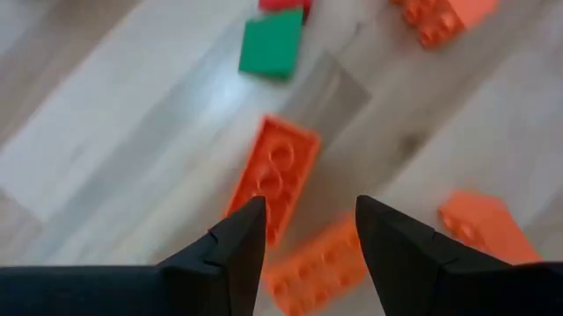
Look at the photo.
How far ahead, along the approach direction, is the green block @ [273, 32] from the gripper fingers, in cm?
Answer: 8 centimetres
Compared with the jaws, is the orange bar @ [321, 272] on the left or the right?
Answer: Right
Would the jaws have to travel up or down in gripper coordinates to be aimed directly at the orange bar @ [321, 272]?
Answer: Down
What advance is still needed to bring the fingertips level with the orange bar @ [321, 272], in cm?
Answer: 3 centimetres
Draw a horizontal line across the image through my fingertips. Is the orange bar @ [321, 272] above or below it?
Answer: Below
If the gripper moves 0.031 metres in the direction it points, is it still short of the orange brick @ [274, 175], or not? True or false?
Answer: True
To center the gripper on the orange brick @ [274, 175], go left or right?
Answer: Left
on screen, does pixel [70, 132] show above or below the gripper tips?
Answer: Above
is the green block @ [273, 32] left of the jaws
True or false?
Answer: True
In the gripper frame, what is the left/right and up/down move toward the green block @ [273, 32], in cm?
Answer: 2 centimetres left; 7 centimetres up
